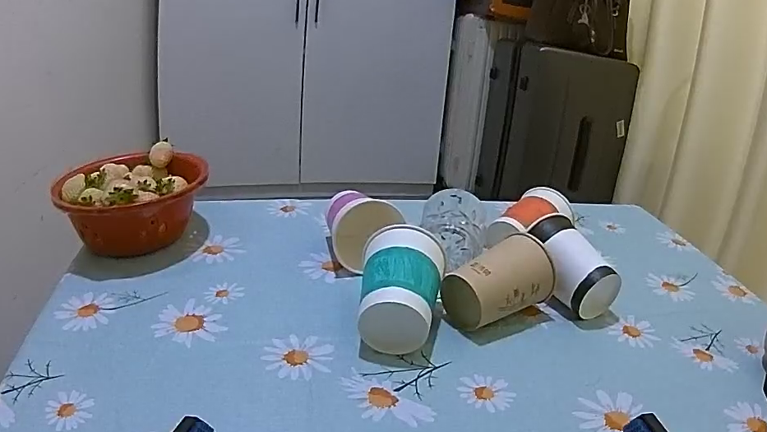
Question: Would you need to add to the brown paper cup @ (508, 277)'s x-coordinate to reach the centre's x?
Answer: no

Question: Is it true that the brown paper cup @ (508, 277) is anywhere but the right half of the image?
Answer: no

